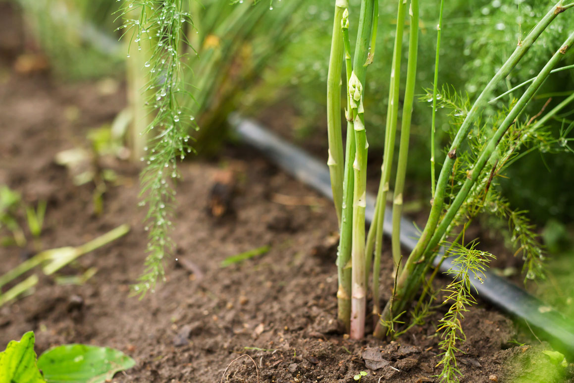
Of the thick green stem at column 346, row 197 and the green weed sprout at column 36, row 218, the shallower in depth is the thick green stem.
